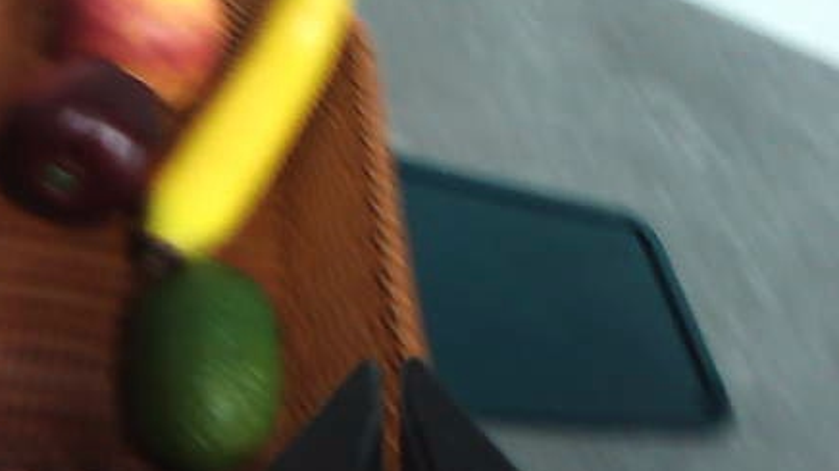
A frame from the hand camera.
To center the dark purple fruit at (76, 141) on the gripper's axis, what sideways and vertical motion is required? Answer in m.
Left 0.118 m; down 0.031 m
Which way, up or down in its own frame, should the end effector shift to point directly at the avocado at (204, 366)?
Down
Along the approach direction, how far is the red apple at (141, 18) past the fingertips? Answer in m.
0.259 m
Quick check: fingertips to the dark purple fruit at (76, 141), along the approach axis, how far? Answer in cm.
20.4 cm
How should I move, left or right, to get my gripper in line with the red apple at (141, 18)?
Left
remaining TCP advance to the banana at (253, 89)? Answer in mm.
278 mm
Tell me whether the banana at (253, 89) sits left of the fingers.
Yep
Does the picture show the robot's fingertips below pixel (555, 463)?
Nope
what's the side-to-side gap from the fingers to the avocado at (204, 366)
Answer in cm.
Left 6.5 cm
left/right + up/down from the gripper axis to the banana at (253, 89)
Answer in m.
Left 0.064 m; down 0.030 m
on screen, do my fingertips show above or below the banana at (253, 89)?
Below
